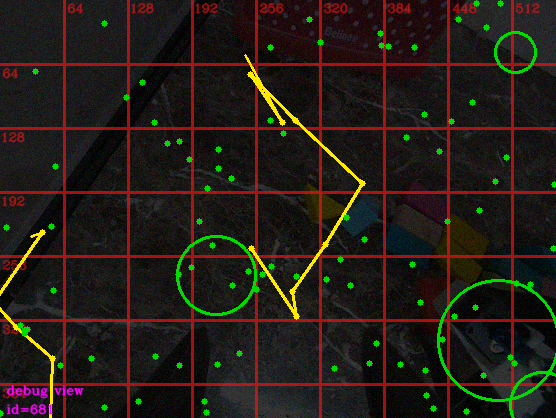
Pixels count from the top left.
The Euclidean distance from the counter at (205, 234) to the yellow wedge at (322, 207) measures 141 mm.
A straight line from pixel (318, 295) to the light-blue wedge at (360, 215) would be 104 mm long.
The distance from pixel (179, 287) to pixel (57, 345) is 126 mm.
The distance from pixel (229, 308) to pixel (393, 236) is 213 mm.
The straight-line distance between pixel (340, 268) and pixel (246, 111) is 227 mm.
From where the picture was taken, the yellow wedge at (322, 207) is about 268 mm away.
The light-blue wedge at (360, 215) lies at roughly 283 mm from the camera.
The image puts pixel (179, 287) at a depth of 264 mm.
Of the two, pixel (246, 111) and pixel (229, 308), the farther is pixel (246, 111).
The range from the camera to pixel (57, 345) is 242 mm.
